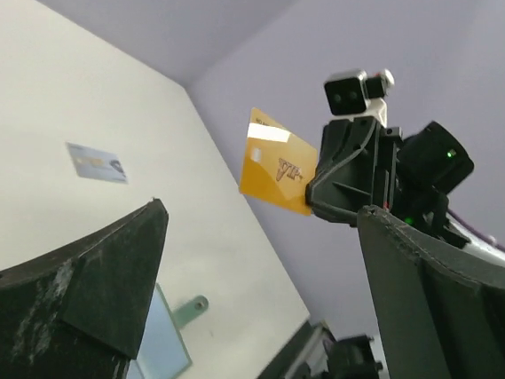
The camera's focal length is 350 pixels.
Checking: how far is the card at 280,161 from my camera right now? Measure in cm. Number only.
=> 23.6
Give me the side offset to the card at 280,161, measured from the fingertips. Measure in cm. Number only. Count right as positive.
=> +0.8
